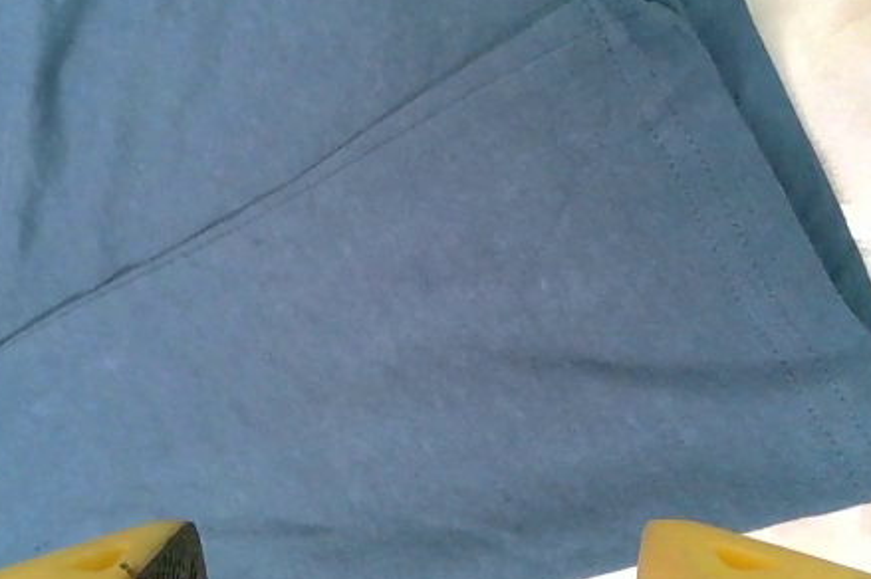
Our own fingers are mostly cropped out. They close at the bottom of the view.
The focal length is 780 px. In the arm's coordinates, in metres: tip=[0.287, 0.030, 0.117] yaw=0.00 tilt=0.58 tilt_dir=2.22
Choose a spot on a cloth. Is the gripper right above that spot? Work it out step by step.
Cloth: at (306, 169)
Where the gripper would land: (578, 409)
Error right in the picture: about -0.075 m
Error up in the picture: about 0.063 m
Picture right, in the arm's axes = (cos(yaw), sin(yaw)) = (cos(0.00), sin(0.00)) = (1.000, 0.000)
Picture up, in the arm's axes = (-sin(yaw), cos(yaw)) = (0.000, 1.000)
Move = error right * picture right + error up * picture up = -0.075 * (1.000, 0.000) + 0.063 * (0.000, 1.000) = (-0.075, 0.063) m
New position = tip + move = (0.287, 0.030) + (-0.075, 0.063) = (0.212, 0.093) m
Distance to move = sqrt((-0.075)^2 + 0.063^2) = 0.098 m
Lined up (within 0.02 m)? 0.098 >= 0.02, so no
